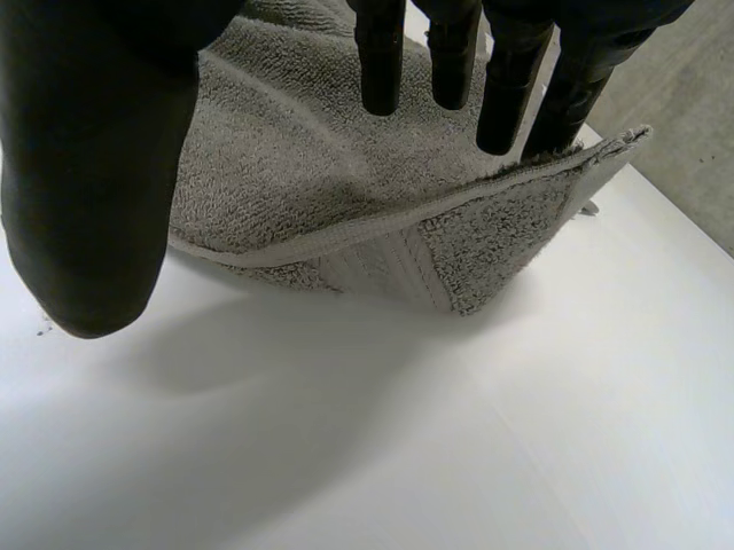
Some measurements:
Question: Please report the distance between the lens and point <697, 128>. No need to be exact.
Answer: around 556 millimeters

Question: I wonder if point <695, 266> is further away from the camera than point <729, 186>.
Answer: no

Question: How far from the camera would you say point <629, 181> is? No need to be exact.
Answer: around 547 millimeters

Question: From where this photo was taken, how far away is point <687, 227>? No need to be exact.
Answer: around 543 millimeters

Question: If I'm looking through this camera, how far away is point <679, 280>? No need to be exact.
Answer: around 402 millimeters

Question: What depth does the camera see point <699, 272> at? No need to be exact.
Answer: around 447 millimeters

